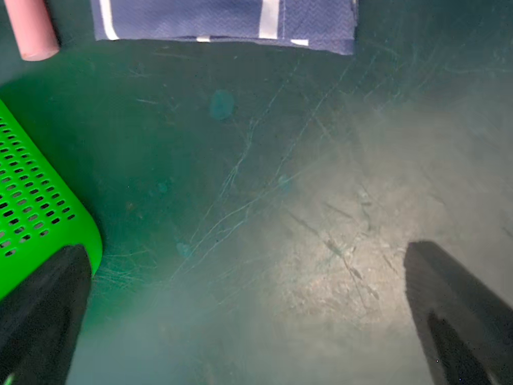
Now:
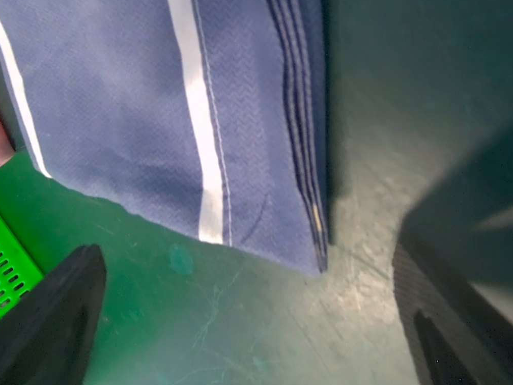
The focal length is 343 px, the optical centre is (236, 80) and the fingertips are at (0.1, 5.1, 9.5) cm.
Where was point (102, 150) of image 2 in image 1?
out of view
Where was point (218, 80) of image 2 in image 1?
out of view
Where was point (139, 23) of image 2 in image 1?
out of view
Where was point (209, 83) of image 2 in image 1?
out of view
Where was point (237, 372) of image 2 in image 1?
[262, 202]
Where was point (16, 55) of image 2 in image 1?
out of view
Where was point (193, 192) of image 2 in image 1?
[255, 5]
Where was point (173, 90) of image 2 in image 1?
out of view
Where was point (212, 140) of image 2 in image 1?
out of view
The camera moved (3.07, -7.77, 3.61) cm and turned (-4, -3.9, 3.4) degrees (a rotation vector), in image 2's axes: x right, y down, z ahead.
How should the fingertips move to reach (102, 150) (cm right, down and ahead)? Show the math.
Match in image 1: out of view, so can't triangulate
Depth by eye ~ 14.0 cm
Right of the camera ~ -5.5 cm
Down from the camera ~ 2.7 cm
From the fingertips = (right, down, depth) - fingertips = (-5.5, 2.7, 14.0) - (0.1, 5.1, 9.5) = (-5.6, -2.4, 4.5) cm
Between the fingers? no
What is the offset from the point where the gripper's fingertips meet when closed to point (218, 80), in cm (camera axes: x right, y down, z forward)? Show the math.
Match in image 1: out of view, so can't triangulate
Depth by eye ~ 9.9 cm
Right of the camera = (x - centre x) * depth / focal length = (218 - 236) * 9.9 / 343 = -0.5 cm
Down from the camera = (y - centre y) * depth / focal length = (80 - 80) * 9.9 / 343 = 0.0 cm
From the fingertips = (right, down, depth) - fingertips = (-0.5, 0.0, 9.9) - (0.1, 5.1, 9.5) = (-0.6, -5.1, 0.4) cm
Between the fingers? no
